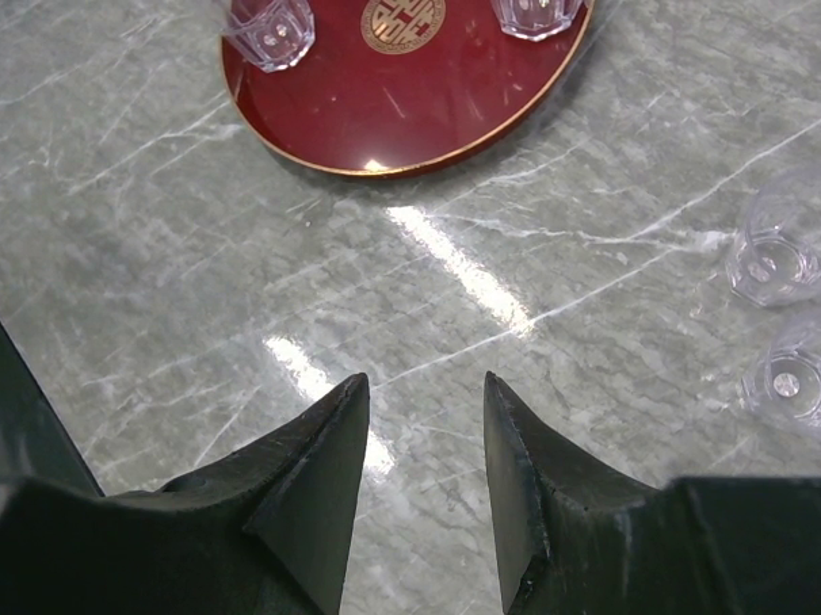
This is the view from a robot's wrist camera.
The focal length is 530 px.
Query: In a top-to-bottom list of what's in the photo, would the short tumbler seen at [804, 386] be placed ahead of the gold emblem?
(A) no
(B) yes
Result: (A)
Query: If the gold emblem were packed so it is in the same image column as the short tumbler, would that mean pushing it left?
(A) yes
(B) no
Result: (B)
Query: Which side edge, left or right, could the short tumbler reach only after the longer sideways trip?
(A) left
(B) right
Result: (A)
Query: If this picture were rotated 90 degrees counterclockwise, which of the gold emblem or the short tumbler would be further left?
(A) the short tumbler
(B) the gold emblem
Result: (B)
